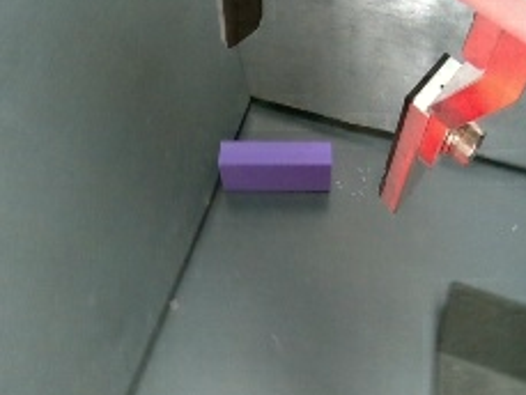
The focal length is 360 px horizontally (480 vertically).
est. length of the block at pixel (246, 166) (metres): 0.10
